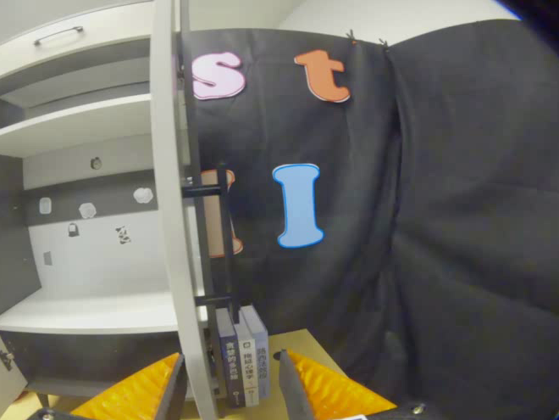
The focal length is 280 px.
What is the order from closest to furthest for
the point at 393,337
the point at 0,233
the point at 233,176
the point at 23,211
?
the point at 0,233
the point at 23,211
the point at 233,176
the point at 393,337

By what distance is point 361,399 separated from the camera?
0.084 m

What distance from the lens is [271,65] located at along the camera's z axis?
2.707ft

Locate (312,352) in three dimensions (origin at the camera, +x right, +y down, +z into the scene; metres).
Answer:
(0.122, 0.480, 0.717)

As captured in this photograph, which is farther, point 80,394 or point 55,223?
point 55,223

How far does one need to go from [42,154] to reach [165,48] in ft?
1.989

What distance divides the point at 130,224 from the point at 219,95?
525mm

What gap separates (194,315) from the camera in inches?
5.99

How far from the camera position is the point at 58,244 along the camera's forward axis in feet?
1.641

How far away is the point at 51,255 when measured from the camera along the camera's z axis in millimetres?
491

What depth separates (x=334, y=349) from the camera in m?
0.956

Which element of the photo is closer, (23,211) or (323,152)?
(23,211)

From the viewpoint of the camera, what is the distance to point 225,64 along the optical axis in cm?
77.8

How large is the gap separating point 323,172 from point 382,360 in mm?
906

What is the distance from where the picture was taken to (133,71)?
0.465 metres

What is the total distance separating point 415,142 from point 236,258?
0.759 metres

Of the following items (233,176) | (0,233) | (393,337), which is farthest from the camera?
(393,337)

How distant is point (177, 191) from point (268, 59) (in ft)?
2.942

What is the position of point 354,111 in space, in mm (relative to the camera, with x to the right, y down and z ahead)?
(278, -397, 888)

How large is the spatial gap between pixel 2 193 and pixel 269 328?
3.061ft

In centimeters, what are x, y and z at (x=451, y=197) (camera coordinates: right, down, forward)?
(51.9, -6.1, 69.9)

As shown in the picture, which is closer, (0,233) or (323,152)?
(0,233)

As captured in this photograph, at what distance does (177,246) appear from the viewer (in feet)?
0.485
